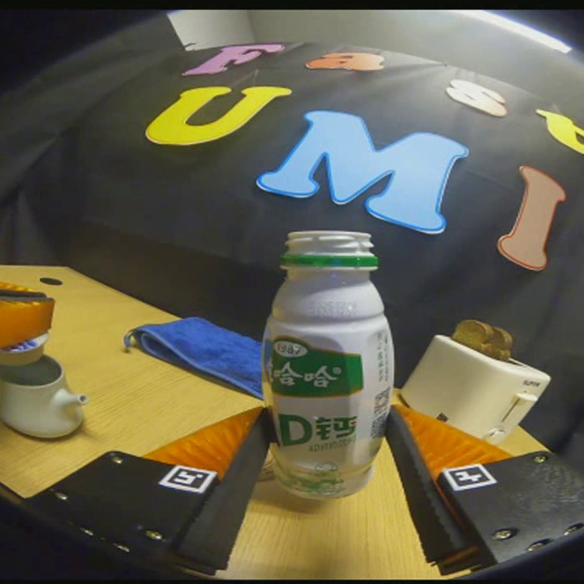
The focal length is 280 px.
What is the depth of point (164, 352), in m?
0.34
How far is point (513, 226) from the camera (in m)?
0.42
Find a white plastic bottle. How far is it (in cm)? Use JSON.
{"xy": [327, 338], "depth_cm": 10.5}
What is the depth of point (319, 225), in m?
0.49
